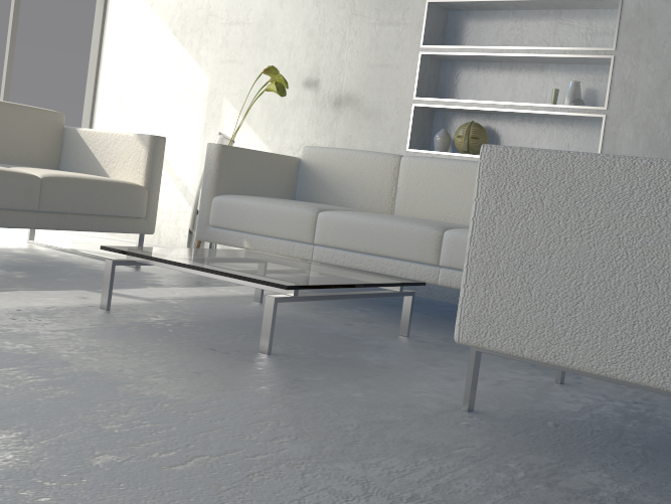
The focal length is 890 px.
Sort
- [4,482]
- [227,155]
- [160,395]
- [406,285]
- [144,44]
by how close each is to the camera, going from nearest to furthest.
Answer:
[4,482], [160,395], [406,285], [227,155], [144,44]

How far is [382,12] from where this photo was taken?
4421mm

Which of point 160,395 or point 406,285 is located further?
point 406,285

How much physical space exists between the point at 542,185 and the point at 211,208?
228 cm

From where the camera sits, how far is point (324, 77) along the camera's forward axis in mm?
4611

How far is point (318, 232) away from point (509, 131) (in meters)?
1.23

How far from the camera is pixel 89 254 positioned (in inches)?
161

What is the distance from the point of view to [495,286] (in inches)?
75.3

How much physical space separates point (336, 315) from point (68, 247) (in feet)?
5.68

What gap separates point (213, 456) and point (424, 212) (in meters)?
2.68

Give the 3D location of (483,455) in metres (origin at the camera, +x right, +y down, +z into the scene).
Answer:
(0.27, 0.38, 1.69)

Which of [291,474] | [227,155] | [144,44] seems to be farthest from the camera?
[144,44]

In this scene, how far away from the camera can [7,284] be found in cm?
295

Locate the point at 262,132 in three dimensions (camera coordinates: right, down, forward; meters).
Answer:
(-0.40, -0.65, 4.83)

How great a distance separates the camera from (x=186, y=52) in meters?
5.15

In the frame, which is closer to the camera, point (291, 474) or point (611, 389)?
point (291, 474)

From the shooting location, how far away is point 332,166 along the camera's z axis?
14.1 ft

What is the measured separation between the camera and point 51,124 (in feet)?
13.5

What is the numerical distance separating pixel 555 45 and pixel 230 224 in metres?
1.73

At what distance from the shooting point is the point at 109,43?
6.61 metres

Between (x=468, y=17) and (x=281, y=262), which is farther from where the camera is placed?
(x=468, y=17)

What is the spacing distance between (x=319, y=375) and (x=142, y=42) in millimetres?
3721

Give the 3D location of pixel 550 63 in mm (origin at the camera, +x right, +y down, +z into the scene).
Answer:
(1001, -877, 4168)
